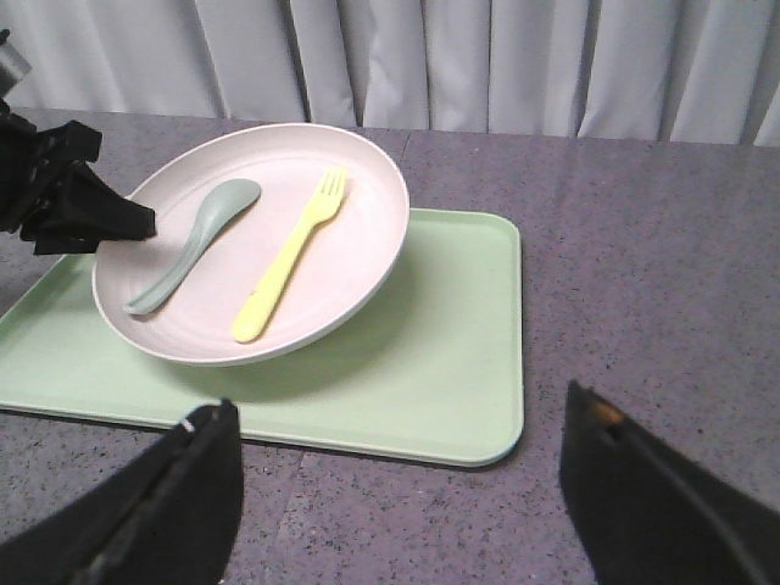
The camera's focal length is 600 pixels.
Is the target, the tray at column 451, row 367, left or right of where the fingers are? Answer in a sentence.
To center on the tray at column 451, row 367, the arm must translate right.
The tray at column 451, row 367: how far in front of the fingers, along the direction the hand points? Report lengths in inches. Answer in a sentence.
The remaining forward travel before the fingers are even with the tray at column 451, row 367 is 10.4 in.
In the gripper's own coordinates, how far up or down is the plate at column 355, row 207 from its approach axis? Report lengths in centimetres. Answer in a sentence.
The TCP, moving up or down in the gripper's frame to center on the plate at column 355, row 207, needs to go 3.9 cm down.
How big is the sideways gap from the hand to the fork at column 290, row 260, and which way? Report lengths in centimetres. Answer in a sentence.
The sideways correction needed to align the end effector with the fork at column 290, row 260 is 7.6 cm to the left.
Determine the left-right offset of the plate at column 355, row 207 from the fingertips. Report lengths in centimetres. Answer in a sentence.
For the fingers to line up with the plate at column 355, row 207, the hand should shift 2.9 cm to the left.
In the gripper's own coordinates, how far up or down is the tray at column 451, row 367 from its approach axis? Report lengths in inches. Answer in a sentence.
In the end effector's frame, the vertical correction needed to align with the tray at column 451, row 367 is 5.1 in down.
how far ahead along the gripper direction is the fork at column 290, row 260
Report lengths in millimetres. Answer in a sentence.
Looking down the gripper's axis, the fingertips are behind the fork at column 290, row 260 by 321 mm.
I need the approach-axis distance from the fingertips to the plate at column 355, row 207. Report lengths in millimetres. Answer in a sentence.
In the gripper's forward direction, the gap from the tips to the plate at column 355, row 207 measures 349 mm.
